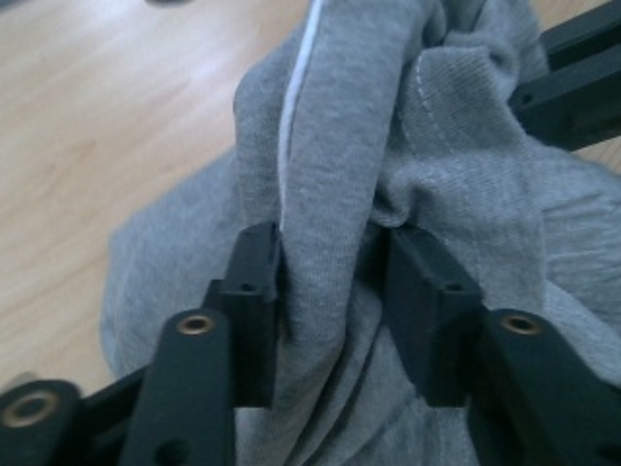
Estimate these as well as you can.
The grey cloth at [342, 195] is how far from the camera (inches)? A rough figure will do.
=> About 4 inches from the camera.
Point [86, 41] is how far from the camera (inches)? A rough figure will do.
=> About 12 inches from the camera.
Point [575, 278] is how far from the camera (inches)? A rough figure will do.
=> About 5 inches from the camera.
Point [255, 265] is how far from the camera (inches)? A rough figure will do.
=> About 3 inches from the camera.
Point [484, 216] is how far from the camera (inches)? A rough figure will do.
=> About 4 inches from the camera.
